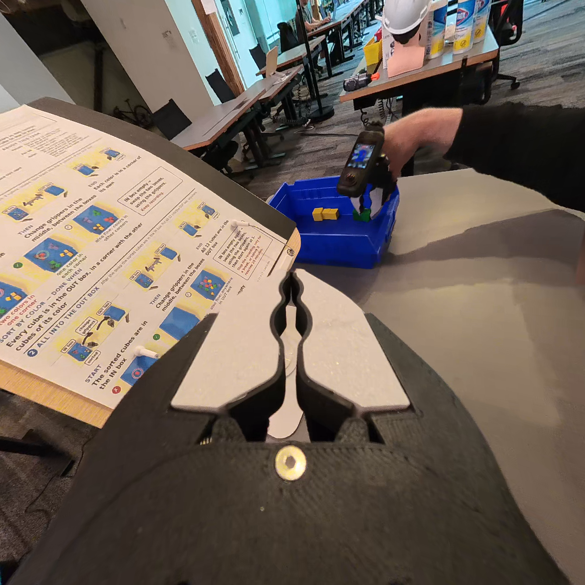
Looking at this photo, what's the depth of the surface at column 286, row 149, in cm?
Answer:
Approx. 336.9 centimetres.
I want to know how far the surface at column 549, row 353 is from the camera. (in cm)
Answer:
Approx. 32.4 centimetres.
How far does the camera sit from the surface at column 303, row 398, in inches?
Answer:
Approx. 2.9 inches.
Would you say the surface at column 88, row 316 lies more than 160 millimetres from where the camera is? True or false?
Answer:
True.
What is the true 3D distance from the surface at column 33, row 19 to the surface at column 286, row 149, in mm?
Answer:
Approx. 5750 millimetres.
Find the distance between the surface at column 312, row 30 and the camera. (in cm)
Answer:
Approx. 439.8 centimetres.
